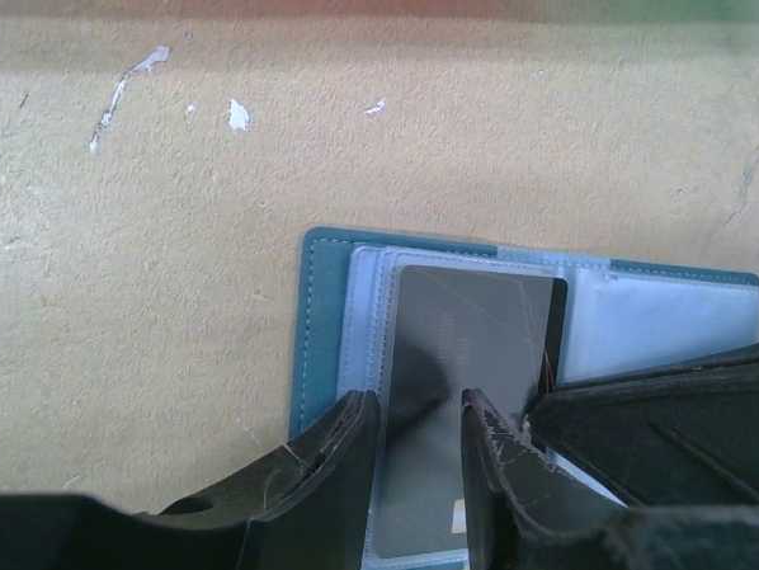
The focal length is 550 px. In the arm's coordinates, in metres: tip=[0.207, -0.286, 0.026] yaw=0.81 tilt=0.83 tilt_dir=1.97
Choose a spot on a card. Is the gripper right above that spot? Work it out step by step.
Card: at (475, 335)
Where the gripper would land: (404, 394)
Offset right in the picture ≈ 0.022 m
Offset up in the picture ≈ 0.016 m
Picture right, in the arm's axes = (cos(yaw), sin(yaw)) = (cos(0.81), sin(0.81)) = (0.689, 0.724)
Picture up, in the arm's axes = (-sin(yaw), cos(yaw)) = (-0.724, 0.689)
Move = offset right * picture right + offset up * picture up = 0.022 * (0.689, 0.724) + 0.016 * (-0.724, 0.689) = (0.004, 0.027) m
Goal = tip + move = (0.207, -0.286) + (0.004, 0.027) = (0.211, -0.259) m
Length of the move = sqrt(0.004^2 + 0.027^2) = 0.027 m
Lined up (within 0.02 m)? 0.027 >= 0.02, so no
